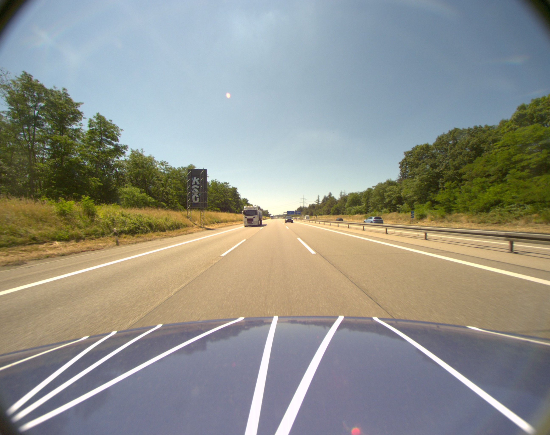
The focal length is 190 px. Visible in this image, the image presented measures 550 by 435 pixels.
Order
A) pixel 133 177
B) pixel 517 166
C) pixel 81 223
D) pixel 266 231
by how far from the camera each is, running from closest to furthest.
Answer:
pixel 81 223 < pixel 266 231 < pixel 517 166 < pixel 133 177

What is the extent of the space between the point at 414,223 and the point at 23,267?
49853mm

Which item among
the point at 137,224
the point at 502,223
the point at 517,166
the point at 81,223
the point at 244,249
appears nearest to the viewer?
the point at 244,249

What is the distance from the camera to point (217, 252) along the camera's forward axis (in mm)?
9462

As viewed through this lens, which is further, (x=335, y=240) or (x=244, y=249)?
(x=335, y=240)

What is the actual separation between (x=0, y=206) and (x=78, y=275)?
8.89 meters

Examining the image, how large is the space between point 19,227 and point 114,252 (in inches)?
176

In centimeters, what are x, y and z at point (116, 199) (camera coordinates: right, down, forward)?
(-2282, -290, 2764)

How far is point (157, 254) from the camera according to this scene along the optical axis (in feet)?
31.0

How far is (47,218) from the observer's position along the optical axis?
11.4m

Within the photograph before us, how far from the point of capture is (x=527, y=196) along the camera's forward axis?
24880 mm

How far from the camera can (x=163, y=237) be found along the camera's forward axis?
1716 centimetres

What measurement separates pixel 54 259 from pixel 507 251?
19.2 meters

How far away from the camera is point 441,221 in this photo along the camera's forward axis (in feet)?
112

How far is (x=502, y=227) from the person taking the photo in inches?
951

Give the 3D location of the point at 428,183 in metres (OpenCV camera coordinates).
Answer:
(37.95, -9.08, 48.16)

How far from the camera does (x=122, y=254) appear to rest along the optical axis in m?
9.65

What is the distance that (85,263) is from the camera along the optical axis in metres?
7.86

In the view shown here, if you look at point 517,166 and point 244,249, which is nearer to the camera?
point 244,249

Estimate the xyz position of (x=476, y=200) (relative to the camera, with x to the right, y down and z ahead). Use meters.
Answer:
(30.42, -2.87, 29.33)

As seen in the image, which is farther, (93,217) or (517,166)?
(517,166)

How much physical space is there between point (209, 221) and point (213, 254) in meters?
27.4

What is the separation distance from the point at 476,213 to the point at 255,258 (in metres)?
38.1
